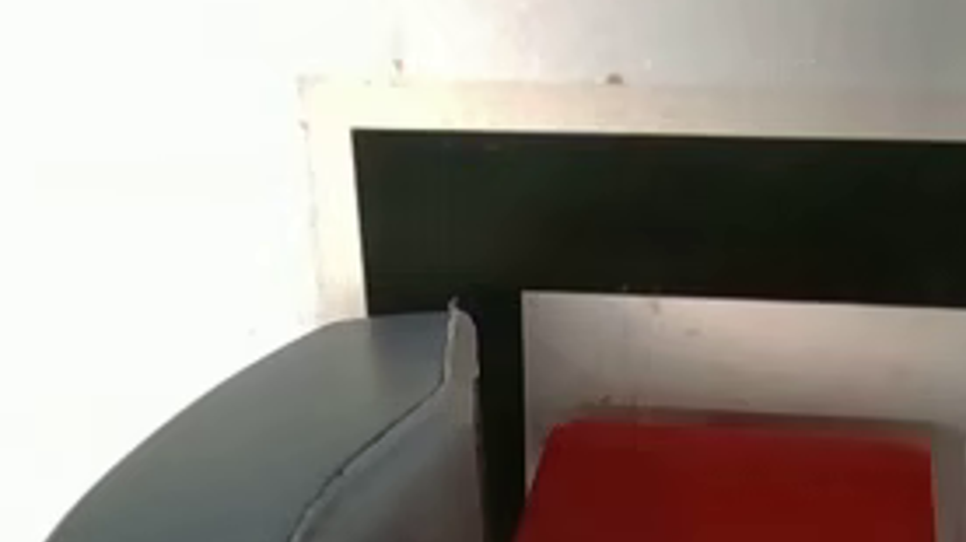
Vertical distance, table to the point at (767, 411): 0.0 inches
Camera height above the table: 5.5 inches
